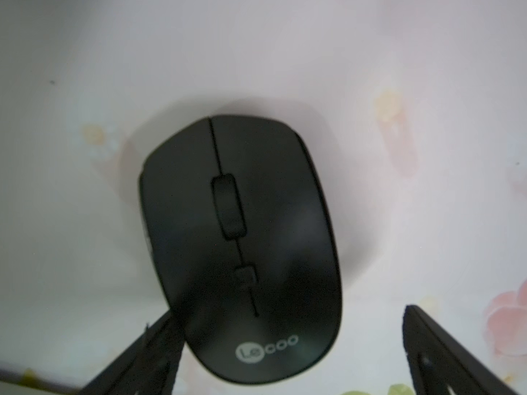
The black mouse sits 43 mm from the gripper's fingertips.
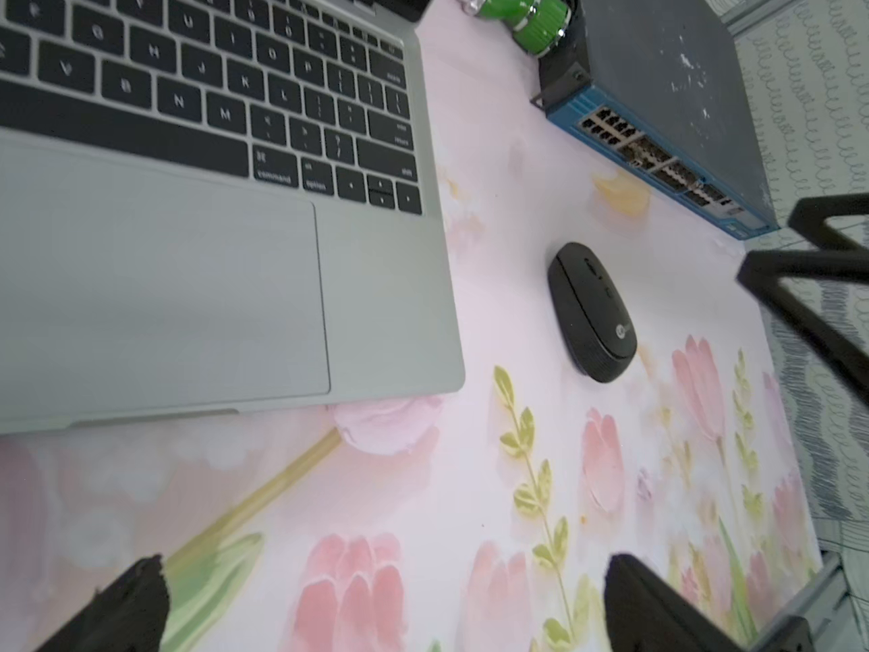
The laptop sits 155 mm from the gripper's fingertips.
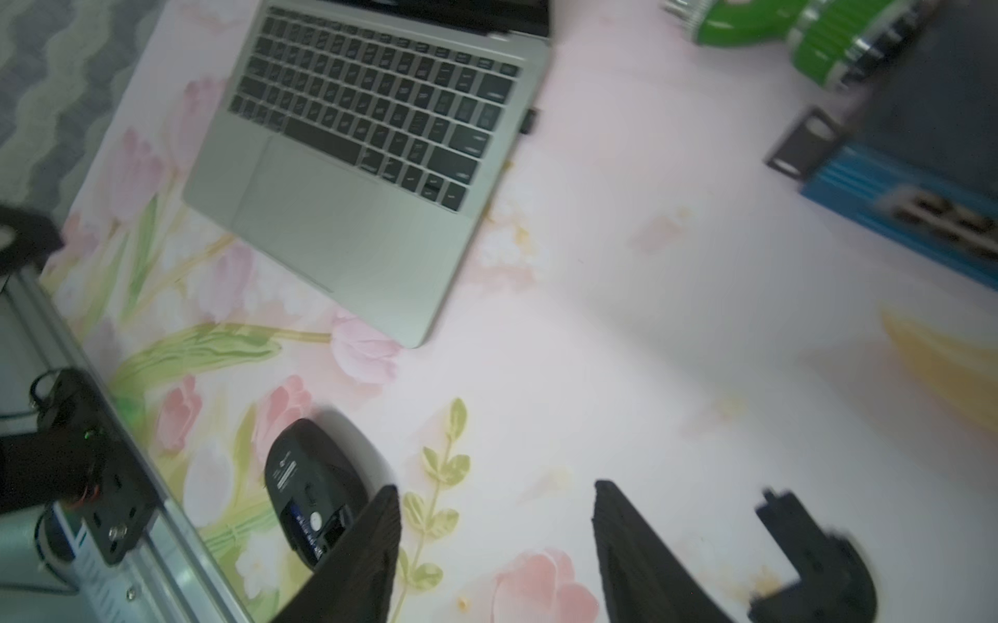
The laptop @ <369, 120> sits 278 mm from the gripper's fingertips.
